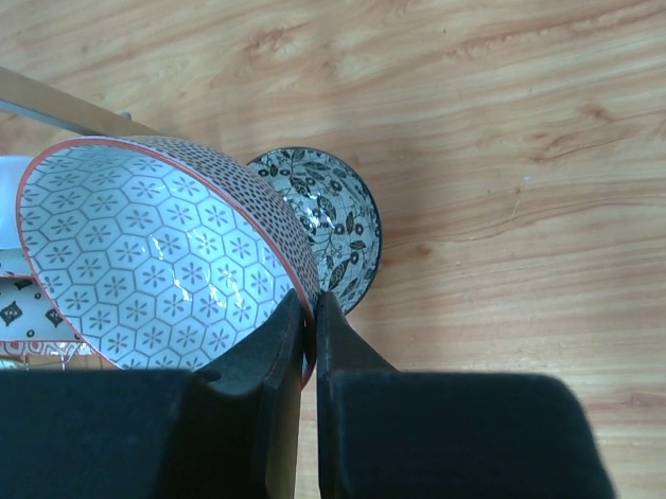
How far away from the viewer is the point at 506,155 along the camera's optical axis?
0.915 feet

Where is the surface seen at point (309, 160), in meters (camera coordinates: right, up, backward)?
(-0.016, 0.058, -0.267)

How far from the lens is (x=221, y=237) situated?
169 millimetres

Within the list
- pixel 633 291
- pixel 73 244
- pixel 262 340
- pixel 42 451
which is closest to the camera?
pixel 42 451

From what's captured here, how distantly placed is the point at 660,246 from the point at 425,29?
0.211 metres

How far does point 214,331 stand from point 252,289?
2.4 centimetres

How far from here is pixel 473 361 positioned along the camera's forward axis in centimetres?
28.4

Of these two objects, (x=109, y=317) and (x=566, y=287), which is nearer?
(x=109, y=317)

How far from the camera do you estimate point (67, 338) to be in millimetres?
241

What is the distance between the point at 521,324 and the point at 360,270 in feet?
0.383

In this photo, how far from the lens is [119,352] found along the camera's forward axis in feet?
0.541

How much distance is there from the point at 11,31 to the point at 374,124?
401mm

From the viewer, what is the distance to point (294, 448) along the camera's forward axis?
93 mm

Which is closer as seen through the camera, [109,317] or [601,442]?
[109,317]

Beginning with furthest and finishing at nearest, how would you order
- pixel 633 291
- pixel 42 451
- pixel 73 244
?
pixel 633 291, pixel 73 244, pixel 42 451

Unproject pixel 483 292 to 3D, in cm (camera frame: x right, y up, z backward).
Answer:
(10.3, -3.0, -28.2)

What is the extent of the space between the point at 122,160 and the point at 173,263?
0.047 m

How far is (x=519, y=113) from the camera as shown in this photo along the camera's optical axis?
0.277 metres

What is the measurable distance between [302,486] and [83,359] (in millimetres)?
235

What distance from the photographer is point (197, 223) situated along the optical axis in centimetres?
16.7

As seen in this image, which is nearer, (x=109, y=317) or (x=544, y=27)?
(x=109, y=317)

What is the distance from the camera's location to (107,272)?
0.540 feet

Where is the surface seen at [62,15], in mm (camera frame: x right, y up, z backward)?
(-266, 230, -397)
